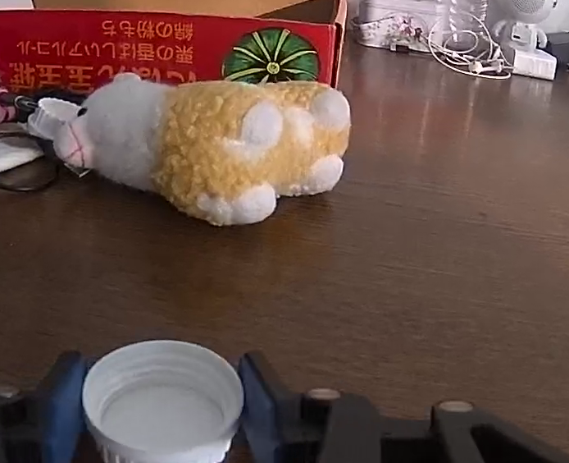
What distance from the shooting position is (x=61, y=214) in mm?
262

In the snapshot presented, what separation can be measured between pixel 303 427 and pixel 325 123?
191 millimetres

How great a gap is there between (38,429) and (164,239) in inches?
6.51

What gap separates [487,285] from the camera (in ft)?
0.805

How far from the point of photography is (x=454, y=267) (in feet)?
0.845

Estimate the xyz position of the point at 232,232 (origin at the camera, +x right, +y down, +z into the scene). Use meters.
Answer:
(-0.022, 0.001, 0.263)

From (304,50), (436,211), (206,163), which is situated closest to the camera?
(206,163)

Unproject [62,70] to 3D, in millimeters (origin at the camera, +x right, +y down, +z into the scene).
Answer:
(-144, -108, 376)

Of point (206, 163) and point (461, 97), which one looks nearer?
point (206, 163)

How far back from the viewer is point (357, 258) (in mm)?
255

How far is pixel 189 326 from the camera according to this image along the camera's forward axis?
20.3cm

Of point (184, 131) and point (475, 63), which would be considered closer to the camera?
point (184, 131)

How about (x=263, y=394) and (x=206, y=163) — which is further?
(x=206, y=163)

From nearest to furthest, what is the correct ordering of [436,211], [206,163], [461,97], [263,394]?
[263,394]
[206,163]
[436,211]
[461,97]

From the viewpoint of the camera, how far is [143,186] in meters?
0.271

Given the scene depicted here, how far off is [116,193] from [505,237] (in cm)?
19.1

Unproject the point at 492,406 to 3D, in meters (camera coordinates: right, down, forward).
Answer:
(0.068, 0.055, 0.182)

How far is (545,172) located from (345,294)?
0.721ft

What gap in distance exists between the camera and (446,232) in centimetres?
28.5

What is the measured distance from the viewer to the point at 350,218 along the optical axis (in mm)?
288

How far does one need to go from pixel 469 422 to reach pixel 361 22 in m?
0.674

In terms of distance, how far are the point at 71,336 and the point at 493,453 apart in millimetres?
145

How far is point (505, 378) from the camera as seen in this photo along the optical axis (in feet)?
0.637
